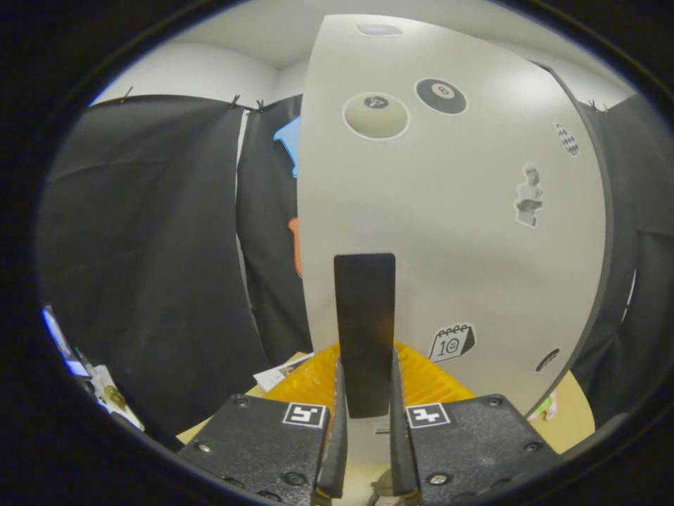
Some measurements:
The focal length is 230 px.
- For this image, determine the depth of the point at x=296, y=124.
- about 867 mm
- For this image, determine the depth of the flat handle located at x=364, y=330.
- about 112 mm
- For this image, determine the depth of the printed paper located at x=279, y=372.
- about 609 mm
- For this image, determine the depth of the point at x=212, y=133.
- about 832 mm
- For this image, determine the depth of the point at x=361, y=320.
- about 112 mm
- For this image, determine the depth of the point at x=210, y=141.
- about 834 mm
